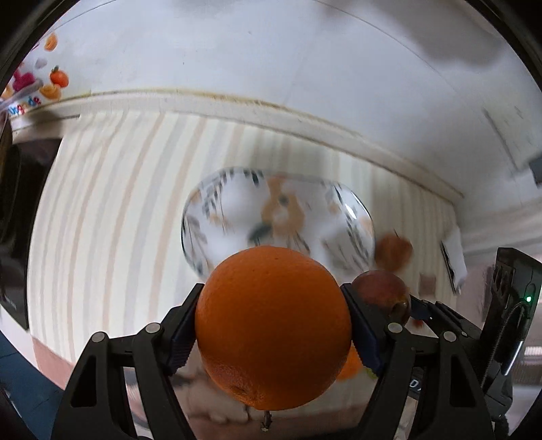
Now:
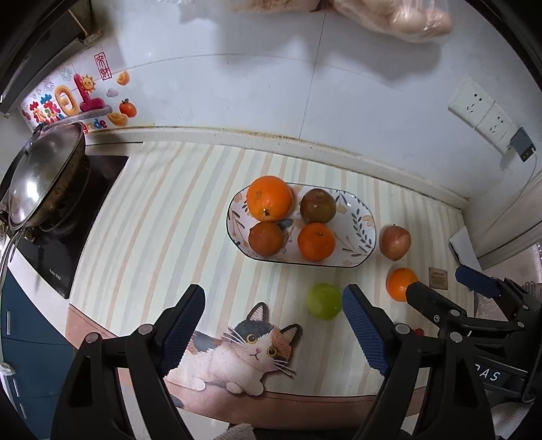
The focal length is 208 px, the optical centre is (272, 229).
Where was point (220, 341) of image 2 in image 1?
[193, 376]
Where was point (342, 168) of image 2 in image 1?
[335, 148]
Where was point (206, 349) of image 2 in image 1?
[181, 385]
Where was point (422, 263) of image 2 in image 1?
[414, 268]
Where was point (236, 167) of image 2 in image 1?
[194, 144]
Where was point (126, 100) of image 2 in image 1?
[56, 68]
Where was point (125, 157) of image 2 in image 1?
[59, 139]
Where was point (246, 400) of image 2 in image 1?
[232, 427]
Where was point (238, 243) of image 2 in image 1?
[199, 266]
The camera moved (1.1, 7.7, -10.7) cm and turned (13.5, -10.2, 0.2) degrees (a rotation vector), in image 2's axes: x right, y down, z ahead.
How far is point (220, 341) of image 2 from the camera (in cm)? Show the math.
Same point in image 1: (193, 376)
Lens distortion: too large to triangulate
Depth ≈ 29.1 cm
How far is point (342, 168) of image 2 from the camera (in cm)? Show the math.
Same point in image 1: (335, 148)
Lens distortion: too large to triangulate
Depth ≈ 45.6 cm
